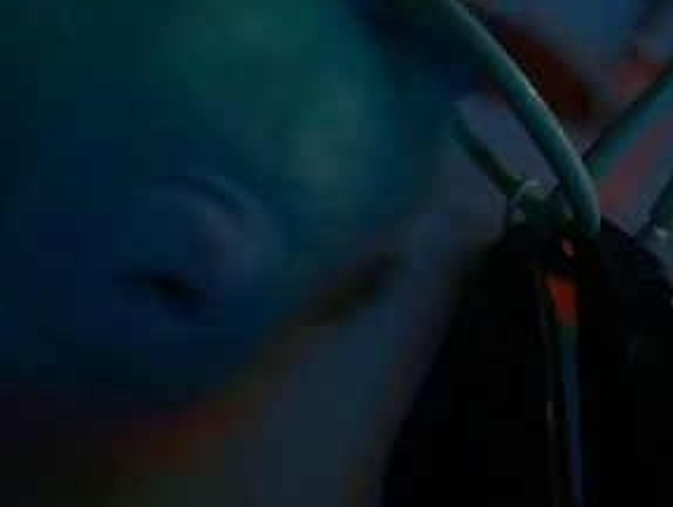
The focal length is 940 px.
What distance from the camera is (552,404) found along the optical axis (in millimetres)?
81

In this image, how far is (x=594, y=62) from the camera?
0.206 meters

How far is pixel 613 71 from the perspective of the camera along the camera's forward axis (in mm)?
207

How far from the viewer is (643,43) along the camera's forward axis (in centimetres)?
20.5

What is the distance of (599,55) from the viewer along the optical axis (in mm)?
205

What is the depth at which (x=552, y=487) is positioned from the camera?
7.5cm

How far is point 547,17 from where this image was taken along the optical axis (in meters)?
0.198
